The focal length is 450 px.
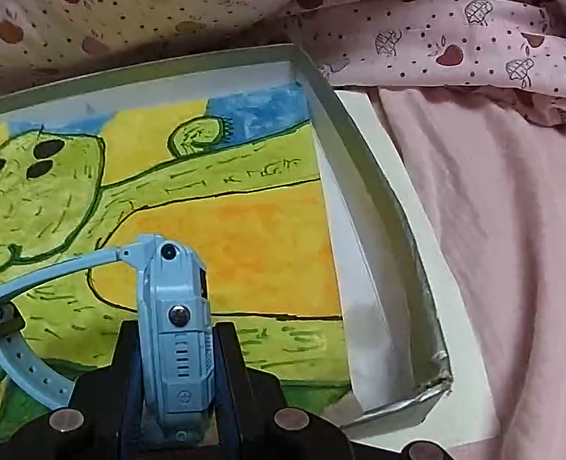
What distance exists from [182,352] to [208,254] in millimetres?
100

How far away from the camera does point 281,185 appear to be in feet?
0.77

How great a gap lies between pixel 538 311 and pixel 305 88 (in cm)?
19.4

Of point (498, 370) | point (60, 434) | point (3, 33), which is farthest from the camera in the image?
point (3, 33)

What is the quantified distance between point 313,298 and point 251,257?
0.117ft

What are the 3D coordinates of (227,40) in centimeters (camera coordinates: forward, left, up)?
(29.1, 3.4, 13.3)

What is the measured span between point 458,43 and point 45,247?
0.29m

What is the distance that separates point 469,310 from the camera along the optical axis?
0.17 m

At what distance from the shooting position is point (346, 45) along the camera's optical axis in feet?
1.02

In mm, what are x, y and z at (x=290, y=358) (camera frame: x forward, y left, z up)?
(161, -4, -47)

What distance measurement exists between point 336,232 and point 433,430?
0.331 feet

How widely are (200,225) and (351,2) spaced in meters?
0.21

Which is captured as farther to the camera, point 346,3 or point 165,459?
point 346,3

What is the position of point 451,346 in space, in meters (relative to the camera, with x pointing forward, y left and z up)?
(0.162, -0.068, -0.044)

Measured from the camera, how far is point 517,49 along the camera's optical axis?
0.26 m

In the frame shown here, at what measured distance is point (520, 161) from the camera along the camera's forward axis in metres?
0.23

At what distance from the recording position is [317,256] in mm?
198

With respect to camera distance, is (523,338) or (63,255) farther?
(63,255)

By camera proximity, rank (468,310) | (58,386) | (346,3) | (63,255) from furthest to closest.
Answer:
1. (346,3)
2. (63,255)
3. (468,310)
4. (58,386)

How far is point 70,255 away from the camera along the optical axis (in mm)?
202

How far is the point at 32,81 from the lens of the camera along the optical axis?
278 millimetres

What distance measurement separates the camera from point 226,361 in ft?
0.34

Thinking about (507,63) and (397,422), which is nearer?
(397,422)
